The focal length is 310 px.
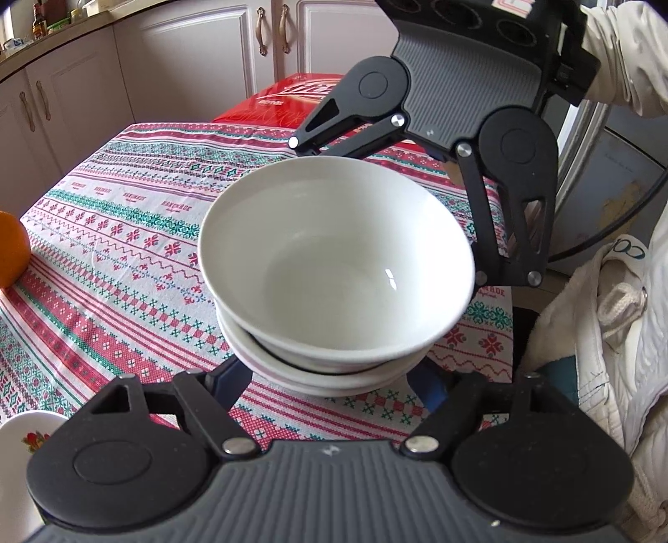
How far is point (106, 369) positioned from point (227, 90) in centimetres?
88.2

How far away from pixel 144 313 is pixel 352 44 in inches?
29.41

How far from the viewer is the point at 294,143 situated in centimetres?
18.1

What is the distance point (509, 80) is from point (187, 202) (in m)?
0.284

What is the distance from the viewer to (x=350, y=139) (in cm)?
16.3

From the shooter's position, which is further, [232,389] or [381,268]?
[381,268]

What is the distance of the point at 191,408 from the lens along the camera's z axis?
0.073m

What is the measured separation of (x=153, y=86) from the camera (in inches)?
31.10

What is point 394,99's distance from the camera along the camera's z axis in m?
0.147

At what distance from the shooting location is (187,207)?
10.74 inches

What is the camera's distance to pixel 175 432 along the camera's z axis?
60 mm

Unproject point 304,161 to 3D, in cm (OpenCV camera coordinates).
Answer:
(-1.3, -5.9, 14.6)

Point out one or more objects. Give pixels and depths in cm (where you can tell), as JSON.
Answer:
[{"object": "white jacket", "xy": [618, 334]}, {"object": "patterned tablecloth", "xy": [125, 234], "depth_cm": 25.1}, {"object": "red box", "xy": [288, 100], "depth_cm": 46.9}]

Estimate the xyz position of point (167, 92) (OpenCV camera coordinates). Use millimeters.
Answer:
(-553, -641, 806)

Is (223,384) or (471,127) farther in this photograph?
(471,127)

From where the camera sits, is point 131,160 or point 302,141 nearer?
point 302,141

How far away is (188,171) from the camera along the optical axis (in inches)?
12.33

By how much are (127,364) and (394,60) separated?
9.91 inches
